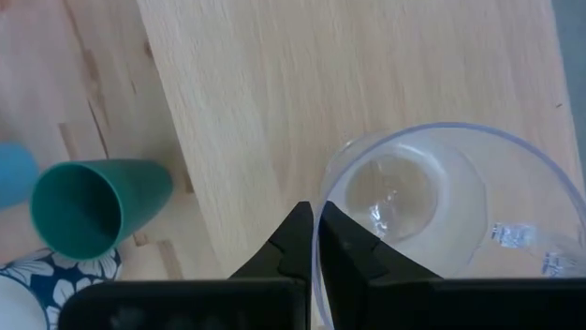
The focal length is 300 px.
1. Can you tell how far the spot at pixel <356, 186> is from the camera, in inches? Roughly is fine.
6
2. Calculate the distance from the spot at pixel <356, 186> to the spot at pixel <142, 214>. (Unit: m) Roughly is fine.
0.19
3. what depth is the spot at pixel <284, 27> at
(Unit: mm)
149
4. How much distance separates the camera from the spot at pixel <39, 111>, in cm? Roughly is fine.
33
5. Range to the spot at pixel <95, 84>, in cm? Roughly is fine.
32
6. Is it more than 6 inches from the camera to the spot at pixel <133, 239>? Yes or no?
yes
